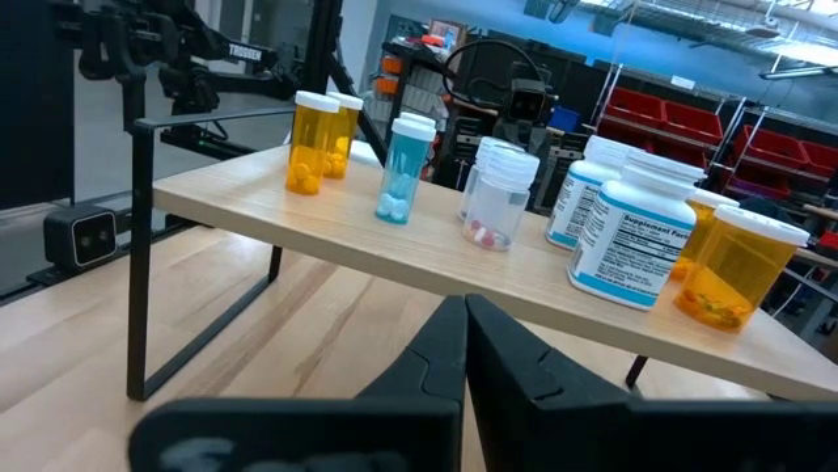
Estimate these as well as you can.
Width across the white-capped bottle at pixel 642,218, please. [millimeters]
It's about 52 mm across.
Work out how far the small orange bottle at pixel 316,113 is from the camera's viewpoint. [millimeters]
It's 255 mm away.
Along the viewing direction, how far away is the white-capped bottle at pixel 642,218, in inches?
8.9 in.
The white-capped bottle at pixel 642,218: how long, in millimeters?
Probably 82 mm.
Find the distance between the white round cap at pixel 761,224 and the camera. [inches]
Maybe 8.9 in.
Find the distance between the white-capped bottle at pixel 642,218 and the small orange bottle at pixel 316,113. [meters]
That's roughly 0.195 m.
